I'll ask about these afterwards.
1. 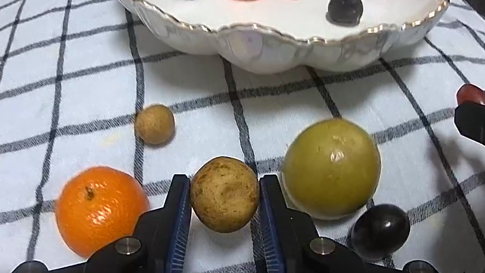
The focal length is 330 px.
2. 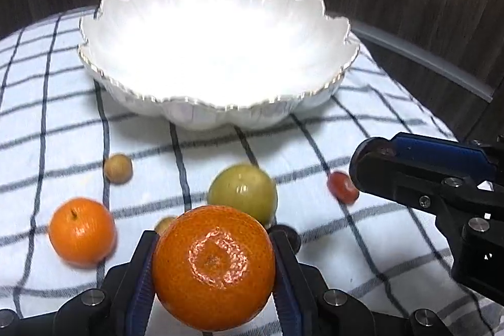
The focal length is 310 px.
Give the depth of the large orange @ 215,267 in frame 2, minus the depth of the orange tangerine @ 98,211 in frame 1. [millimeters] -35mm
